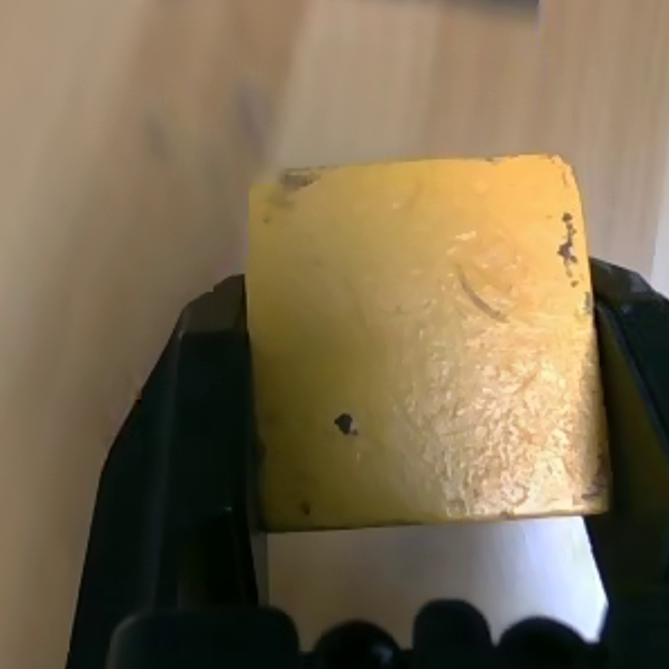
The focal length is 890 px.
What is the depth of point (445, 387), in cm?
10.3
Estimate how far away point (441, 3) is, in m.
0.20
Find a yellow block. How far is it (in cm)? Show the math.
Pixel: (423, 337)
Edge pixels: (412, 162), (435, 523)
Size in pixels = √((435 - 412)² + (523 - 162)²) = 362 px
Physical size ≈ 4.3 cm
Distance = focal length · physical size / size in pixels = 890 · 4.3 / 362 = 10.6 cm
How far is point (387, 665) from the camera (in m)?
0.06
